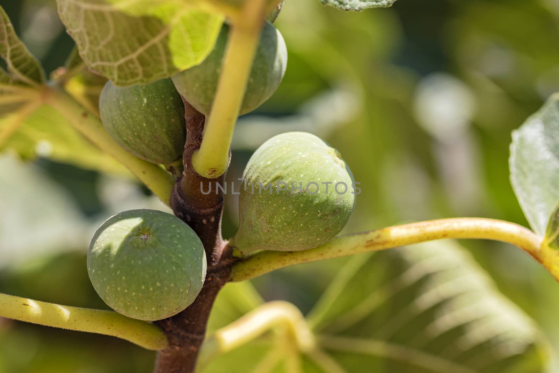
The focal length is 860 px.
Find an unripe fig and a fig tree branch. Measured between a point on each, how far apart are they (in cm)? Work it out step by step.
Unripe fig: at (294, 194), depth ≈ 25.8 cm
Fig tree branch: at (401, 240), depth ≈ 27.5 cm
Difference across the image ≈ 3.8 cm
Depth difference = 27.5 − 25.8 = 1.7 cm
Distance = √(difference across the image² + depth difference²) = √(3.8² + 1.7²) = 4.2 cm
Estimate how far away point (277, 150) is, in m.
0.266
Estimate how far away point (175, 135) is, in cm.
26.7
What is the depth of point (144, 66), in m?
0.233
